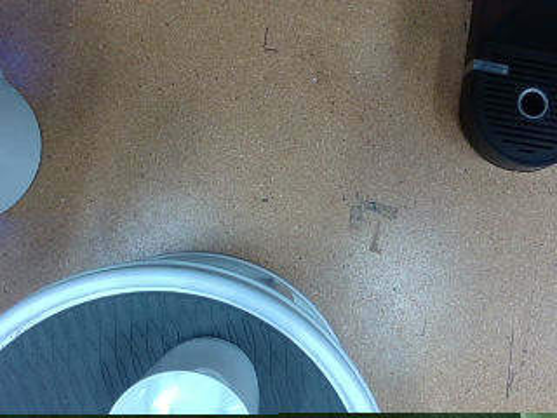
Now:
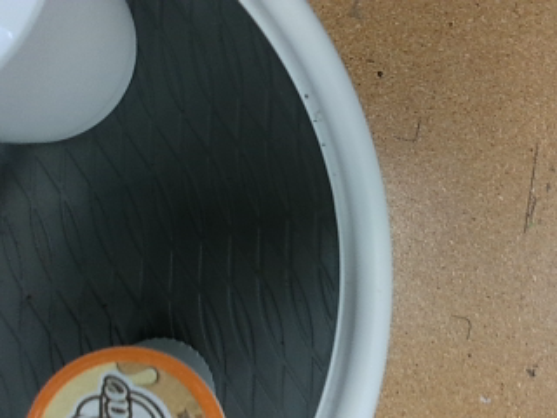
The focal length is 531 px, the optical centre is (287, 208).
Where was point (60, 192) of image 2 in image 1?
out of view
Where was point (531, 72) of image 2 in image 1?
[504, 280]
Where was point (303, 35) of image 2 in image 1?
[345, 384]
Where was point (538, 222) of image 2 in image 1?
[516, 390]
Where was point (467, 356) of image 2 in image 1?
out of view
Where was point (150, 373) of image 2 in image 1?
out of view
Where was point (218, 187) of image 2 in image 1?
out of view
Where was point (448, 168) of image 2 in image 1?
[447, 353]
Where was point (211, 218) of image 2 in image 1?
out of view
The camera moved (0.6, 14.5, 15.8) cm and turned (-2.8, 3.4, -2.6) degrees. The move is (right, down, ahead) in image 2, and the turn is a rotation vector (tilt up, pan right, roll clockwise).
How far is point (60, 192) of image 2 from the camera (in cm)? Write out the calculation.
In image 1: out of view, so can't triangulate
Depth by eye ≈ 17.4 cm
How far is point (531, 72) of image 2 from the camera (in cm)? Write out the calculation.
In image 1: (504, 280)
Lens distortion: small
Without the rotation = (504, 280) rotated by (2.8, -3.4, 2.6) degrees = (464, 261)
Parallax in y = 261 − 72 = 189 px
Pixels from centre = 261 − 208 = 53 px
Depth = (focal length × move down − pixels from centre × move ahead) / parallax = (531 × 14.5 − 53 × 15.8) / 189 = (7699.5 − 837.4) / 189 = 6862.1 / 189 = 36.3 cm
